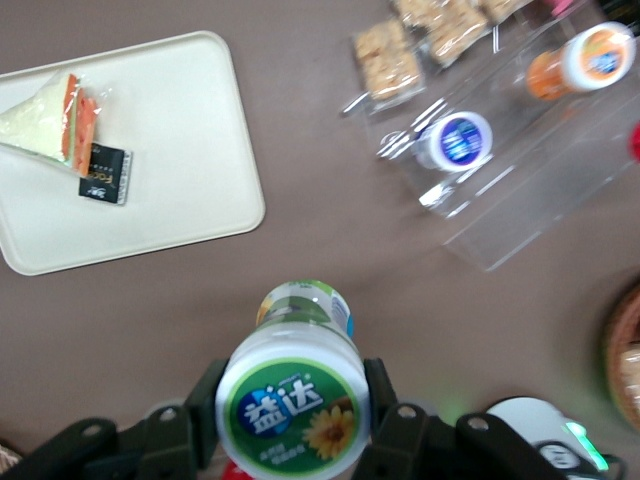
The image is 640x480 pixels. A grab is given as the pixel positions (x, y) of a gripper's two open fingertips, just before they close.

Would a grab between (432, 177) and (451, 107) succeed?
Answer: Yes

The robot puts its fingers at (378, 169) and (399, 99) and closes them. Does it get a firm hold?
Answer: No

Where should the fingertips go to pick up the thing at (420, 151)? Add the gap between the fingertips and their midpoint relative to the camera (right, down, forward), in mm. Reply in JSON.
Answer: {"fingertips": [[444, 106], [455, 180]], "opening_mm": 75, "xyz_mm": [127, -97, 388]}

